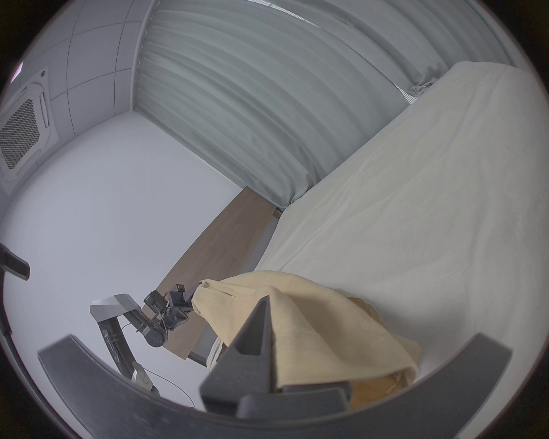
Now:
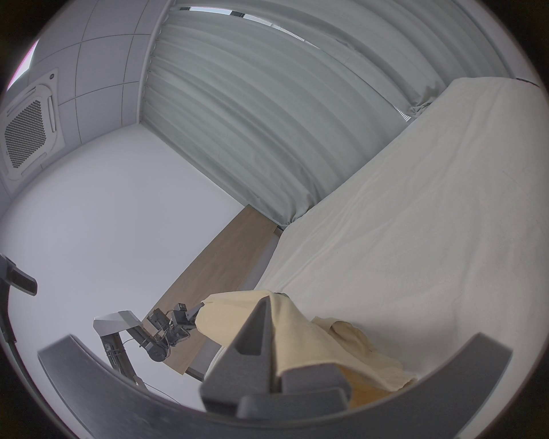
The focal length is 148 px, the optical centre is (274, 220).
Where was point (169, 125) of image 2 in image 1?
[164, 109]
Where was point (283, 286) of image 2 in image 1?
[283, 265]
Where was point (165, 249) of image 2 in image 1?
[163, 234]
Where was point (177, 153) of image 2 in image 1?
[172, 138]
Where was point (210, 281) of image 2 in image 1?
[210, 264]
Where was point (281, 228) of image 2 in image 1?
[281, 210]
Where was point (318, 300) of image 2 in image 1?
[319, 276]
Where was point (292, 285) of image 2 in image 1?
[292, 263]
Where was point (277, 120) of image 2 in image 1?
[275, 98]
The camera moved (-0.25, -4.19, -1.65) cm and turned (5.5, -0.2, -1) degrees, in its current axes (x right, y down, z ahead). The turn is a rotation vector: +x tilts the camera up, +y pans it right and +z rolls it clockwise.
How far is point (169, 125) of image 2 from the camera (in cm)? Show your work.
Match in image 1: (164, 109)
Lens distortion: too large to triangulate
Estimated depth ≈ 128.5 cm
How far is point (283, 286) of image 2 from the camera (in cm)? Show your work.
Match in image 1: (283, 265)
Lens distortion: small
Corrected for the turn = (283, 265) rotated by (-5.5, 0.2, 1) degrees = (283, 281)
Shift in y = 281 − 286 = -5 px, too small to triangulate
Estimated depth ≈ 72.0 cm
